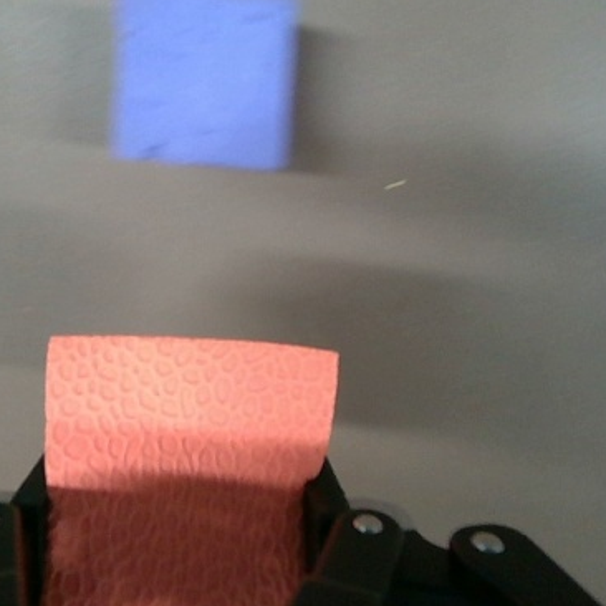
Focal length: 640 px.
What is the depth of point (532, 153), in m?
0.276
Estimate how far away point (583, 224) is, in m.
0.280
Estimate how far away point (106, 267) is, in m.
0.305
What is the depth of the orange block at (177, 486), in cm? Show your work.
True size ≈ 5.0 cm
Endpoints: (49, 483), (300, 490)
Size in the image = √((300 − 49)² + (490 − 483)²) = 251 px
Distance = focal length × true size / size in the image = 640 × 5.0 / 251 = 12.7 cm
